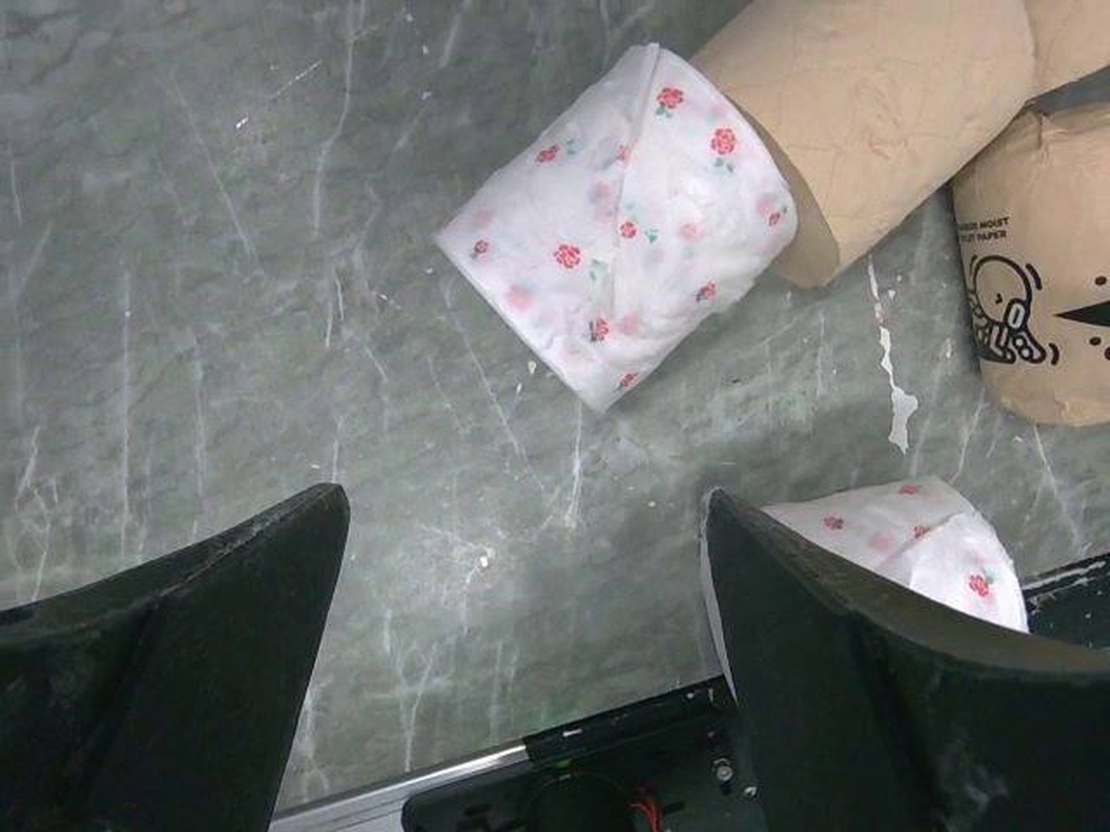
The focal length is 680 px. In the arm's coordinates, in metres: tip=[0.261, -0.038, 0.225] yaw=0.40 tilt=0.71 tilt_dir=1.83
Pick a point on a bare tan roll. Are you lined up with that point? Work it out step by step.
Bare tan roll: at (1069, 42)
Where the gripper would land, going straight down: (517, 388)
Error right in the image ≈ 0.218 m
Error up in the image ≈ 0.146 m
Image right, in the arm's axes = (cos(yaw), sin(yaw)) = (cos(0.40), sin(0.40)) = (0.921, 0.389)
Image up, in the arm's axes = (-sin(yaw), cos(yaw)) = (-0.389, 0.921)
Move = error right × image right + error up × image up = 0.218 × (0.921, 0.389) + 0.146 × (-0.389, 0.921) = (0.144, 0.219) m
Goal = tip + move = (0.261, -0.038) + (0.144, 0.219) = (0.405, 0.181) m
Distance to move = √(0.144² + 0.219²) = 0.262 m
Lined up (within 0.02 m)? 0.262 ≥ 0.02, so no
